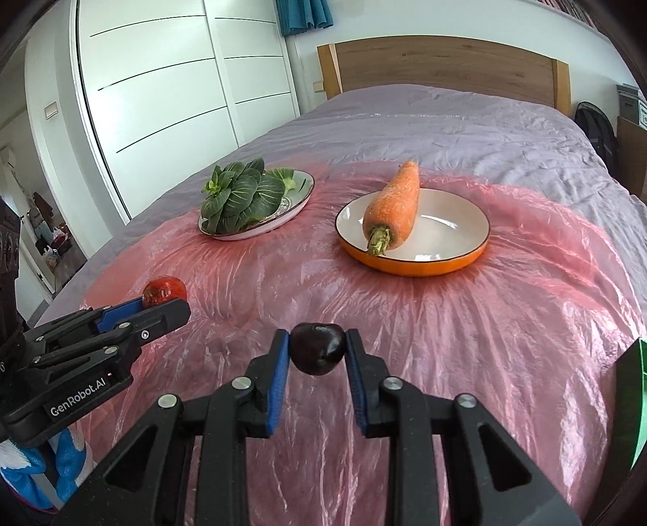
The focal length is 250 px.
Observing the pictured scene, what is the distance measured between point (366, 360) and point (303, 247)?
7.51 inches

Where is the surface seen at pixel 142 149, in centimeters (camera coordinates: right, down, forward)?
(-69.5, -49.0, 73.4)

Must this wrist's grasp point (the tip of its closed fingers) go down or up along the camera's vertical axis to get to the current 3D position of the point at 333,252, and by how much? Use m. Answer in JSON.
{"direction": "up", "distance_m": 0.056}

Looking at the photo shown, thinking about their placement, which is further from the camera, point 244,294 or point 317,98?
point 317,98

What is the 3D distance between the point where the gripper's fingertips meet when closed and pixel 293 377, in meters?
0.047

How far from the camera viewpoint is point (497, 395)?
0.105 m

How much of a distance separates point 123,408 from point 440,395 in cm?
24.6

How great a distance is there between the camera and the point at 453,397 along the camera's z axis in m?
0.115

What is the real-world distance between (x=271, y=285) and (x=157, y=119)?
40.68 inches

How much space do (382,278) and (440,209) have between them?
0.433 ft

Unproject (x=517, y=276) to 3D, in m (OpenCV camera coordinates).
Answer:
(0.177, 0.004, 0.166)

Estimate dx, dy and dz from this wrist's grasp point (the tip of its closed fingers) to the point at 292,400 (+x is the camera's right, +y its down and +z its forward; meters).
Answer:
(-0.016, 0.046, 0.015)

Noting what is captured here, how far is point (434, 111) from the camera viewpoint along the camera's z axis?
74.5 centimetres

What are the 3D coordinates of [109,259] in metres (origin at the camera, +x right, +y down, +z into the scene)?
(-0.401, -0.022, 0.361)

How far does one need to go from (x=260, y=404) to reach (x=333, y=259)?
187 millimetres

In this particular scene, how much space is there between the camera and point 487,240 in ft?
0.631

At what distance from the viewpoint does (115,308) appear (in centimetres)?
13.0

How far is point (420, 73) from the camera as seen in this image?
3.183 ft

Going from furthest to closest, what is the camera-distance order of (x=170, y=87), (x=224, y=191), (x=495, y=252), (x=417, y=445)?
(x=170, y=87) → (x=224, y=191) → (x=495, y=252) → (x=417, y=445)

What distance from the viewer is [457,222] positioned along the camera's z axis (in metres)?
0.241

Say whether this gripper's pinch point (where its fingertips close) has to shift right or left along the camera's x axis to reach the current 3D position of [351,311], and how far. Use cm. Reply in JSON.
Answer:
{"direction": "right", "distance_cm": 2.6}

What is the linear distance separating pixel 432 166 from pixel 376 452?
0.414 meters

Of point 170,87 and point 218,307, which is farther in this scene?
point 170,87

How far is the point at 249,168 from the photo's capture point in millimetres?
316

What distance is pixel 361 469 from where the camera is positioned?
100 millimetres

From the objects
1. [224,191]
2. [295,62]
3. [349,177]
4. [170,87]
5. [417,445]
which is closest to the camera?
[417,445]
